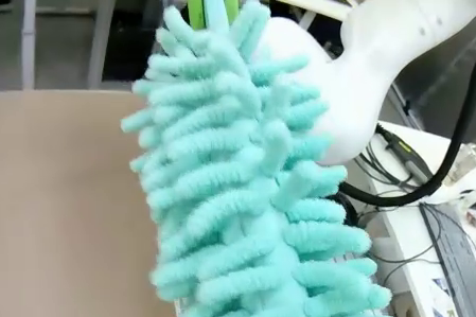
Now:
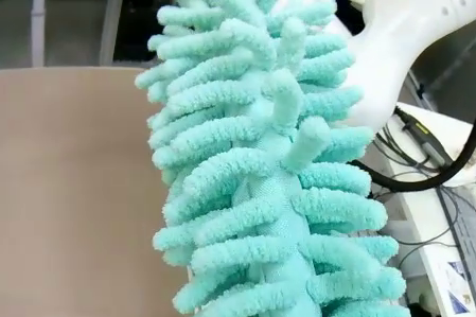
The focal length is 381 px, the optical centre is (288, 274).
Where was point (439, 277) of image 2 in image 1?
[423, 294]
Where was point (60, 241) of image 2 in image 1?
[52, 264]
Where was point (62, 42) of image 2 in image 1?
[51, 63]
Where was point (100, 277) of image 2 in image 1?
[90, 299]
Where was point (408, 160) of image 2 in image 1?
[391, 179]
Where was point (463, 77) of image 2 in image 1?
[448, 93]
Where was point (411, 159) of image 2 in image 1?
[394, 178]
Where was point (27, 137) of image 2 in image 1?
[18, 161]
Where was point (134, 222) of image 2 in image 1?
[123, 245]
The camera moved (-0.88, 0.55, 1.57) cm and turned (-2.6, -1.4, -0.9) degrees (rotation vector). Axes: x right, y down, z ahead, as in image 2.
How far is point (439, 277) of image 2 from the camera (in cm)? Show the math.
Same point in image 1: (423, 294)
Lens distortion: too large to triangulate
Depth by eye ≈ 73.0 cm
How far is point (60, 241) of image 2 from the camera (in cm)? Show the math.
Same point in image 1: (52, 264)
Lens distortion: too large to triangulate
Depth by eye ≈ 49.3 cm
